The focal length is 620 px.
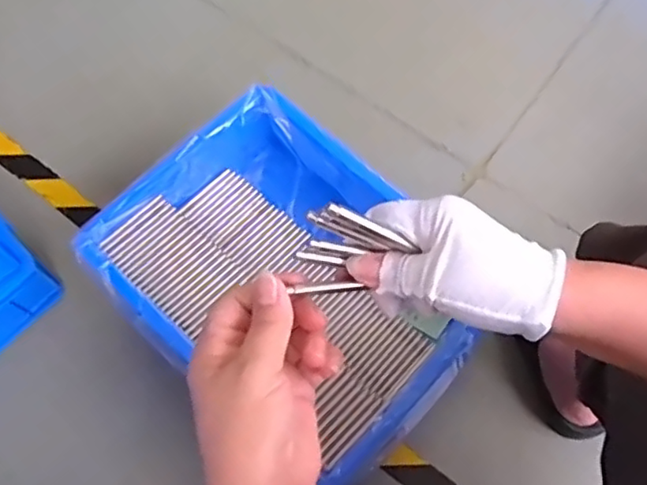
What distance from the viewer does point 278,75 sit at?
3.547 feet

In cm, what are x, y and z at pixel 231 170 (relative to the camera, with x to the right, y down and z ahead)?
(-12.1, -9.6, 83.0)

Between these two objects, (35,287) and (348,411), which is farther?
(35,287)

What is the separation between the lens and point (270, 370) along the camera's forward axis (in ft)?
1.07

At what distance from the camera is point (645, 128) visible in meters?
1.33

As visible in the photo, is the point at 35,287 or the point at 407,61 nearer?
the point at 35,287

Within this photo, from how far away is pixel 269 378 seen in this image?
322 millimetres

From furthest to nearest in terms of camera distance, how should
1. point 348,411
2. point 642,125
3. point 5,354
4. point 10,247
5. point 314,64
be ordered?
point 642,125 → point 314,64 → point 5,354 → point 10,247 → point 348,411

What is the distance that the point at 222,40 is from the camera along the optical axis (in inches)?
42.46

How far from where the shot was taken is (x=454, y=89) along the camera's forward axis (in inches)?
37.27

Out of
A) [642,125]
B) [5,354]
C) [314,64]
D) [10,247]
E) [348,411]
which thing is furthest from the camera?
[642,125]

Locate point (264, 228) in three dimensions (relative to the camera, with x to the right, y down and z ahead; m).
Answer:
(-0.073, -0.018, 0.786)

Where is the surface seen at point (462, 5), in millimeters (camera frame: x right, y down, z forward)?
(212, -361, 920)

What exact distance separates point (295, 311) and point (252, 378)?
0.06 m

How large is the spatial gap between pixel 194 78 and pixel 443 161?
476 mm

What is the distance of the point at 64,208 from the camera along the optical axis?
3.222ft

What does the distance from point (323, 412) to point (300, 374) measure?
0.932 ft

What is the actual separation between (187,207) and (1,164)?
1.413ft

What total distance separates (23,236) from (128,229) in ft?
1.05

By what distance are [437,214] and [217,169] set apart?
50.7cm

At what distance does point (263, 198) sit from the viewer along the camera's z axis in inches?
31.78

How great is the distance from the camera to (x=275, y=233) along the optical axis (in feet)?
2.58

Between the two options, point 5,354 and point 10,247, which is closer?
point 10,247
